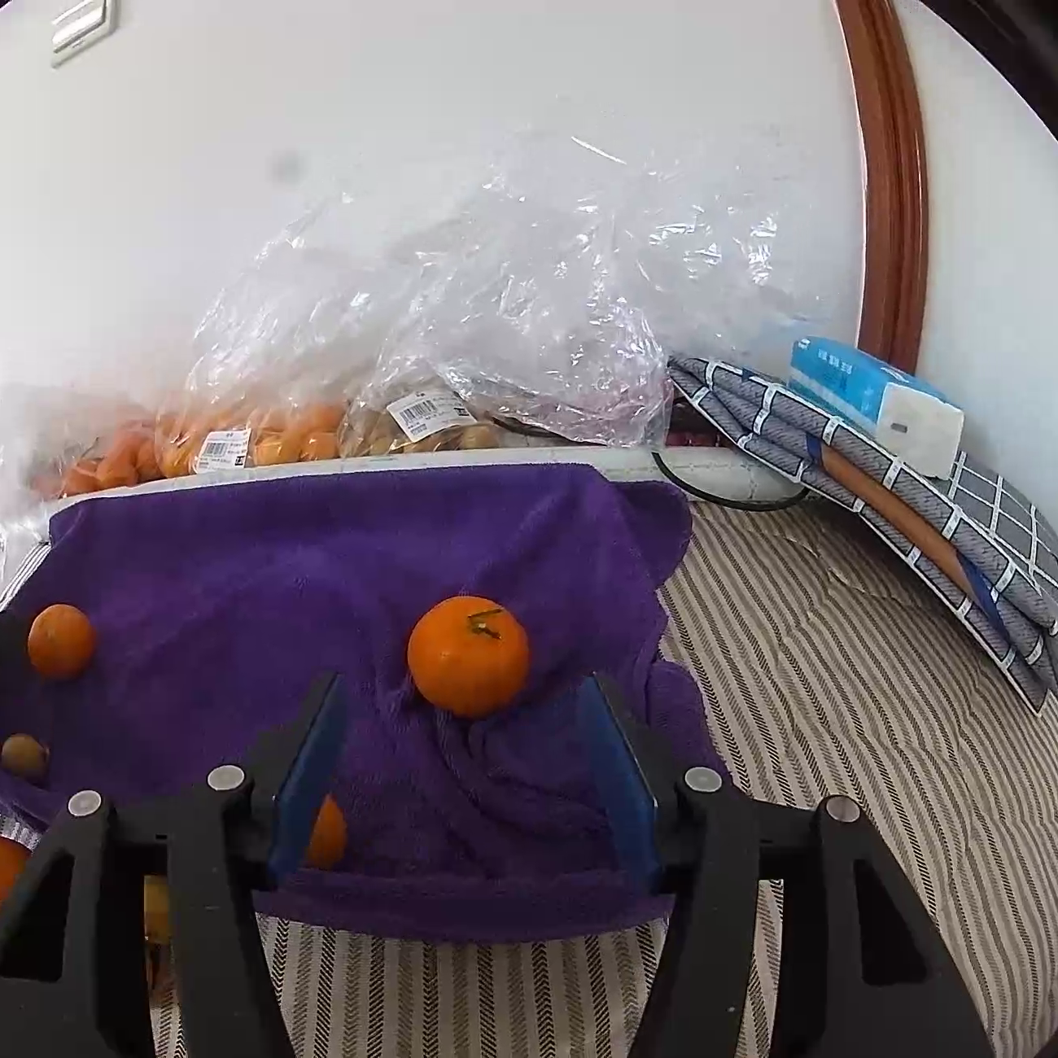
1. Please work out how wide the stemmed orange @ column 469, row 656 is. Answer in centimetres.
4.3
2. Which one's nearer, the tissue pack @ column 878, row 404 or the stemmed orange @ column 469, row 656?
stemmed orange
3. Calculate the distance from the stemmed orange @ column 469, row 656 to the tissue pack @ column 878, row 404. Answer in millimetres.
300
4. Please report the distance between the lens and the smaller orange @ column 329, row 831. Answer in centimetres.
12.0
